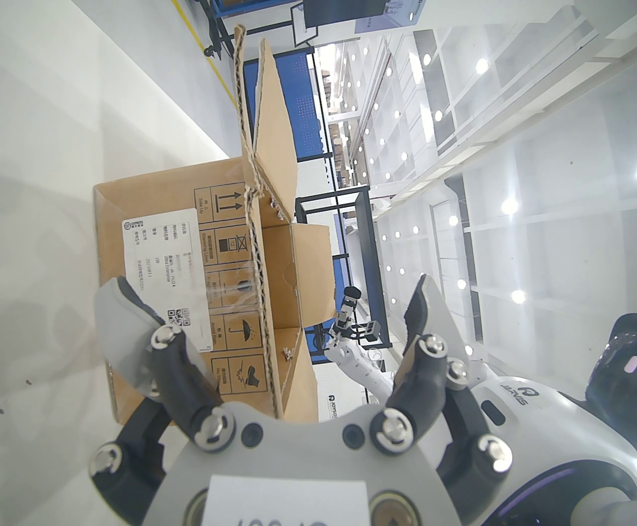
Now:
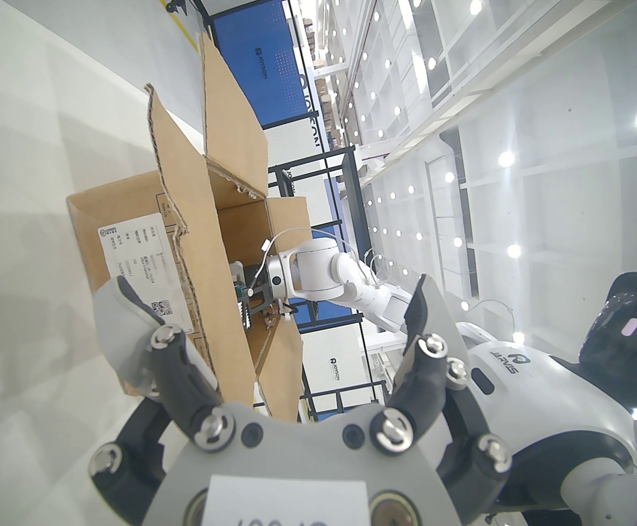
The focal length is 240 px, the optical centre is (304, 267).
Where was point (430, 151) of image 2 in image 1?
[434, 195]
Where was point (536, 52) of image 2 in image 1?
[538, 108]
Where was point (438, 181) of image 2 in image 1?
[442, 224]
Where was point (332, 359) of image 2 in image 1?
[331, 396]
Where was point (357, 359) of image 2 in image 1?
[357, 400]
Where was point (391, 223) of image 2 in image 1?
[395, 261]
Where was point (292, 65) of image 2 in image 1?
[311, 111]
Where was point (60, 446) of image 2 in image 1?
[110, 430]
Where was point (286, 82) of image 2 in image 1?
[305, 125]
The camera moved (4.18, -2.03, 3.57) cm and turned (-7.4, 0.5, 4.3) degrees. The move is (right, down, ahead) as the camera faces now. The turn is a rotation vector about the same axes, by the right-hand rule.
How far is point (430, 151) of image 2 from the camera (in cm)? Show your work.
In image 1: (434, 195)
Lens distortion: small
Corrected for the turn = (434, 195) rotated by (7.4, -0.5, -4.3) degrees = (431, 150)
Shift in x = 431 - 430 = 1 px, too small to triangulate
Depth: about 512.2 cm
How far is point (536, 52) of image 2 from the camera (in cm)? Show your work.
In image 1: (538, 108)
Lens distortion: too large to triangulate
Depth: about 290.4 cm
